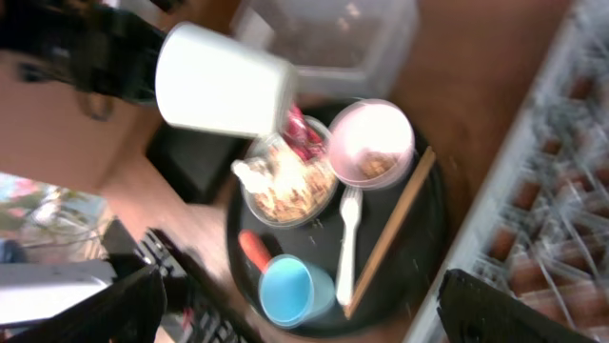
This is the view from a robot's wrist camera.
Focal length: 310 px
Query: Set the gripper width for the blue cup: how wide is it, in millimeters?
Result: 98
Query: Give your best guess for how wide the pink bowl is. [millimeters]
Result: 118
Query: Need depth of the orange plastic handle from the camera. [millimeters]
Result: 488
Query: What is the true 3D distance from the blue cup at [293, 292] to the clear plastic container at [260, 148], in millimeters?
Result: 264
